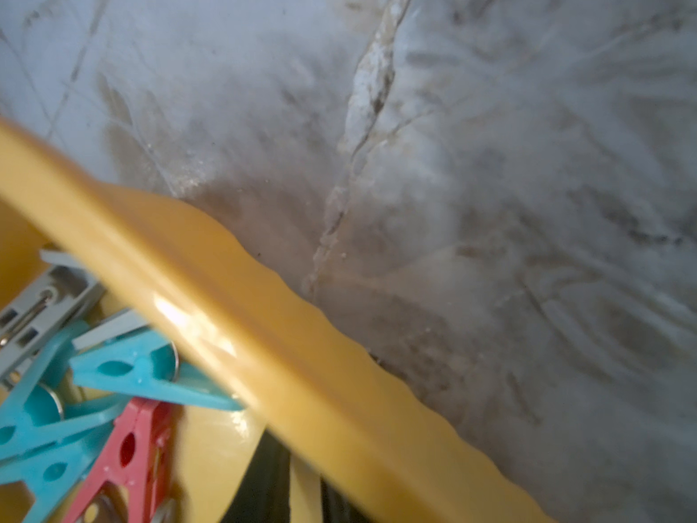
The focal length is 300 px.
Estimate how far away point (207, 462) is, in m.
0.10
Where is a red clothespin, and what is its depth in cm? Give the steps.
Pixel: (130, 466)
Edge pixels: (100, 454), (166, 489)
Apparent size = sqrt((166 - 100)^2 + (489 - 454)^2) = 75 px
Actual size: about 2.5 cm
Depth = focal length * actual size / apparent size = 300 * 2.5 / 75 = 10.0 cm
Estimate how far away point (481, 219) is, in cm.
8.8
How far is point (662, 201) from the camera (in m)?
0.08
